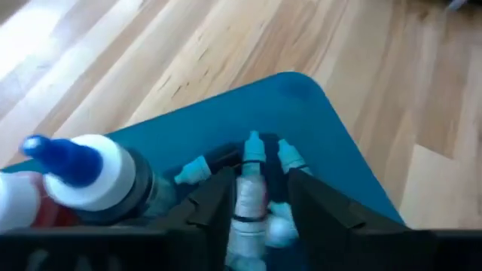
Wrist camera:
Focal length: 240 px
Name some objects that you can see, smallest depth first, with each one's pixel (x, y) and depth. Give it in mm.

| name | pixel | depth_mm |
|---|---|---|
| red bottle | [24, 201] | 85 |
| bottle with blue cap | [106, 183] | 89 |
| small white bottle | [246, 243] | 147 |
| small white bottle | [282, 232] | 159 |

